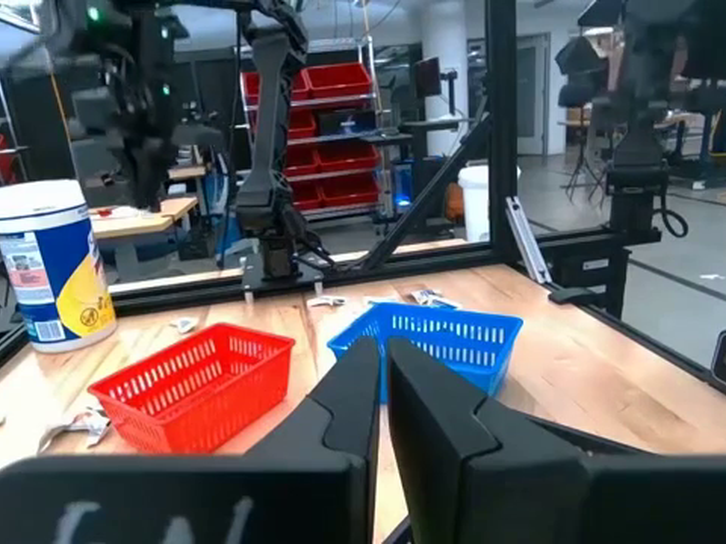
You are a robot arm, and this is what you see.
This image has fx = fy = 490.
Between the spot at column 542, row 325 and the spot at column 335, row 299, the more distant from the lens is the spot at column 335, row 299.
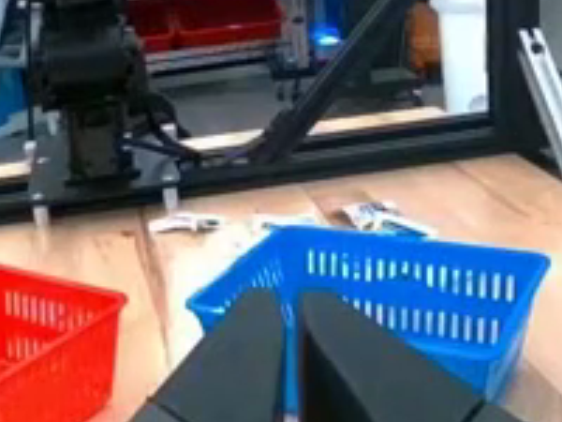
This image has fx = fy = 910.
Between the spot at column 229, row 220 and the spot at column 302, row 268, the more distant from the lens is the spot at column 229, row 220.
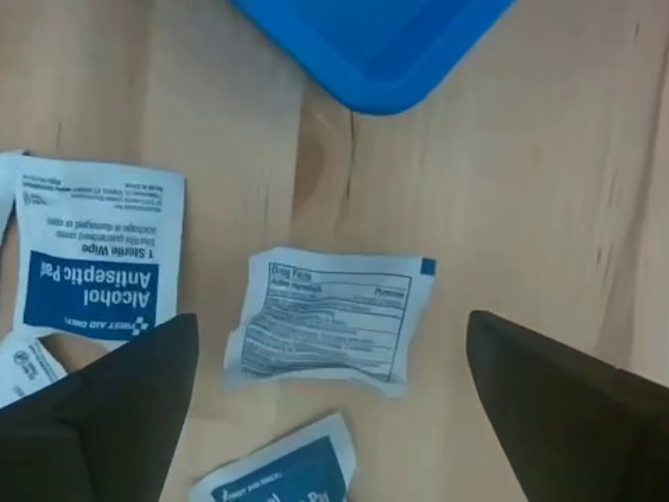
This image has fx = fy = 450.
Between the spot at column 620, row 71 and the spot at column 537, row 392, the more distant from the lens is the spot at column 620, row 71.
